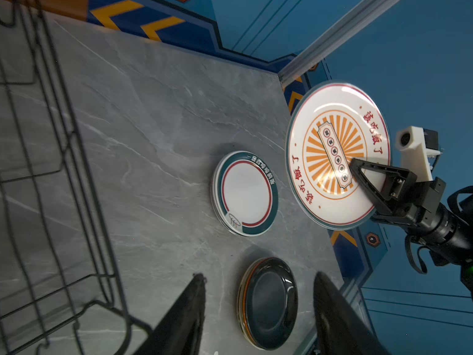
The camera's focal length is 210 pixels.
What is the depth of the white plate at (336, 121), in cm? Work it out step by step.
Actual span ≈ 17.5 cm
Edge pixels: (338, 83), (338, 229)
Span in pixels = 229 − 83 = 146 px
Depth = focal length × actual span / span in pixels = 210 × 17.5 / 146 = 25.2 cm
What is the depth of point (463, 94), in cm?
49.1
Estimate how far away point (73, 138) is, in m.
0.31
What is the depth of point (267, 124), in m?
0.64
